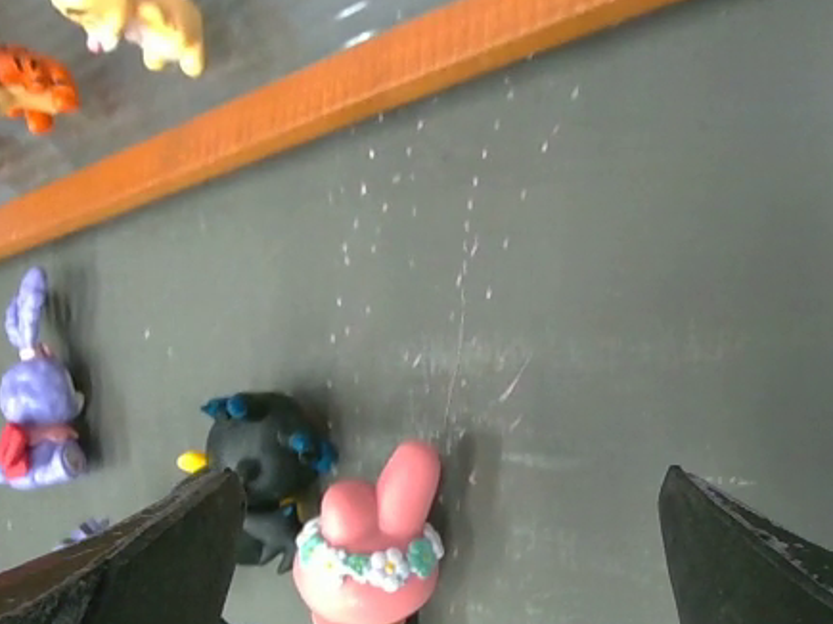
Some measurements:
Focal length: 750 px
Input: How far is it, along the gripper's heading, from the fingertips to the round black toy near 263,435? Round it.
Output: 6 cm
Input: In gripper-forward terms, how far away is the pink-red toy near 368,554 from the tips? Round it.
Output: 2 cm
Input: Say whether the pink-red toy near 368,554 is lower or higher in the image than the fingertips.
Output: lower
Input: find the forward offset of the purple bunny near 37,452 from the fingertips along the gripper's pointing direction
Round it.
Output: 9 cm
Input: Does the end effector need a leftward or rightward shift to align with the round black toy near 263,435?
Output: left
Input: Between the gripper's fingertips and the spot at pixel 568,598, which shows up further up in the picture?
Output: the gripper's fingertips
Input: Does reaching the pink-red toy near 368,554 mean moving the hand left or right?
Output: left
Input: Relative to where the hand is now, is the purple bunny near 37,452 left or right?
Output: left
